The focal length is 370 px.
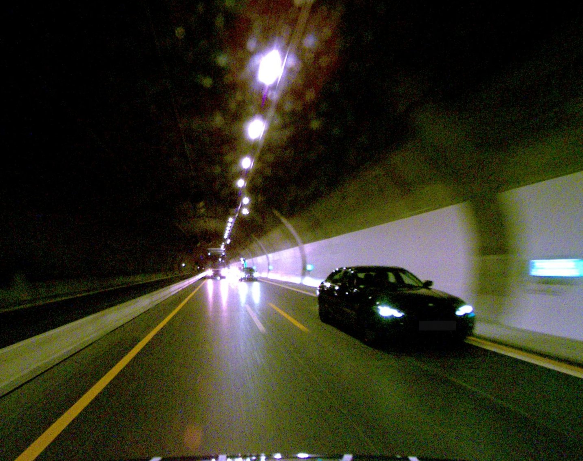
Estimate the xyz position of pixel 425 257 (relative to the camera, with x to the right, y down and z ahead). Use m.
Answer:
(4.11, 0.92, 12.94)

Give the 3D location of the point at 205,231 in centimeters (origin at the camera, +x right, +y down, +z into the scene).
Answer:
(-1644, 9, 6809)

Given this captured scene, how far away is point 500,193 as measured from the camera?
30.9 feet

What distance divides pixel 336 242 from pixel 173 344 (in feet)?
48.8

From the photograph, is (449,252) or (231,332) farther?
(449,252)

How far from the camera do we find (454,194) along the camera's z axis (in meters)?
10.7

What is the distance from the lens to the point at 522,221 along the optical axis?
9.05m

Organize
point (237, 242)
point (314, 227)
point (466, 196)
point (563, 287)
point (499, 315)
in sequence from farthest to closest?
point (237, 242)
point (314, 227)
point (466, 196)
point (499, 315)
point (563, 287)

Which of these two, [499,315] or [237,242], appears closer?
[499,315]

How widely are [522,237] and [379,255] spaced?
7.42 metres

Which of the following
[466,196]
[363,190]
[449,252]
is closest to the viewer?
[466,196]

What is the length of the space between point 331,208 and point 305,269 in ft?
36.1

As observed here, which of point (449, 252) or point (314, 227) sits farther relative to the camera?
point (314, 227)

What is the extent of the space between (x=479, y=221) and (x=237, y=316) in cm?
711

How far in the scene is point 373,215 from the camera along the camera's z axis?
15.8 meters

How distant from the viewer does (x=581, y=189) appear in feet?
25.1

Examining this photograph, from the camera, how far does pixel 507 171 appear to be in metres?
8.94

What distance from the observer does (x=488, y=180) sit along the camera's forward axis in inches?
379

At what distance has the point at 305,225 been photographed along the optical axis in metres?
25.7

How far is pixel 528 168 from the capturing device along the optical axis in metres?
8.50

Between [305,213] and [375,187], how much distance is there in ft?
31.7

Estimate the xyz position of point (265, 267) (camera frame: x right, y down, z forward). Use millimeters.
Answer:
(-4084, 5269, 53297)

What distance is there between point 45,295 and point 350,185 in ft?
56.0
